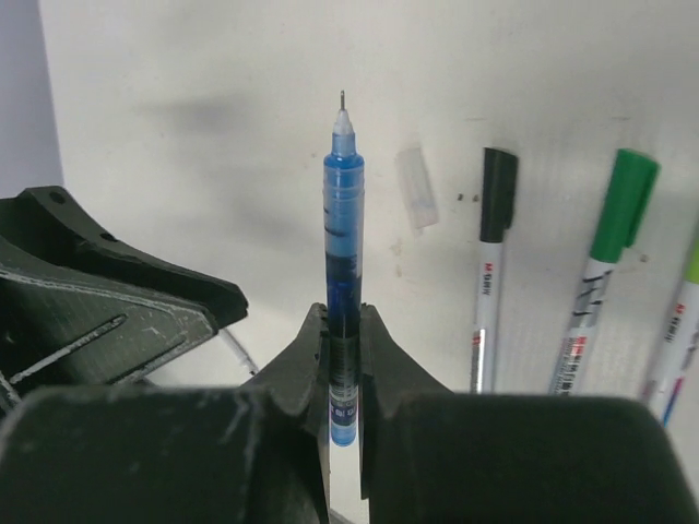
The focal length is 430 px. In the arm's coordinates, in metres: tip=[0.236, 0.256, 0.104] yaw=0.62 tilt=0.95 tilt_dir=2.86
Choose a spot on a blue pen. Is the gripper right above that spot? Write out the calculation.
Blue pen: pixel (343, 188)
Where the gripper would land: (461, 276)
Gap right in the picture ≈ 0.030 m (as if seen from straight overhead; perspective puts the point's pixel left of the landing spot)
Gap up in the picture ≈ 0.044 m
Picture right, in the arm's axes = (cos(yaw), sin(yaw)) = (cos(0.62), sin(0.62)) = (0.814, 0.581)
Picture up, in the arm's axes = (-sin(yaw), cos(yaw)) = (-0.581, 0.814)
Move = gap right * picture right + gap up * picture up = 0.030 * (0.814, 0.581) + 0.044 * (-0.581, 0.814) = (-0.001, 0.053) m
Target = tip + move = (0.236, 0.256) + (-0.001, 0.053) = (0.235, 0.309) m
Length of the move = sqrt((-0.001)^2 + 0.053^2) = 0.053 m
Lined up (within 0.02 m)? 0.053 >= 0.02, so no
